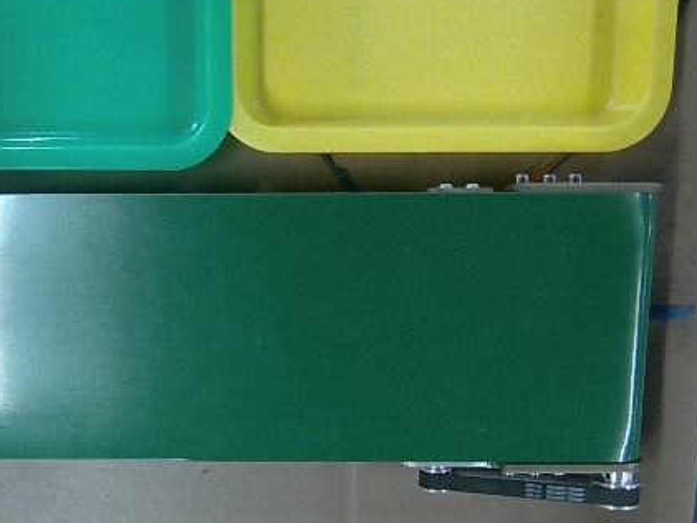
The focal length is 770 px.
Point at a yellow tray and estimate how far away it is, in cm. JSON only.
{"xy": [351, 65], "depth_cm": 46.3}
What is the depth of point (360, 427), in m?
0.429
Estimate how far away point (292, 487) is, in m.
0.511
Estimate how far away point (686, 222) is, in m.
0.478
